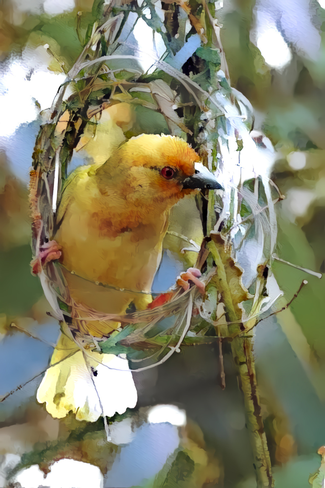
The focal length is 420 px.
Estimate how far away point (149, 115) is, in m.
0.180
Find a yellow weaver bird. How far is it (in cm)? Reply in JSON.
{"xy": [115, 257], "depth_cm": 18.6}
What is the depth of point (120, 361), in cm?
18.7
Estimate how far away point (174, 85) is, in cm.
17.6
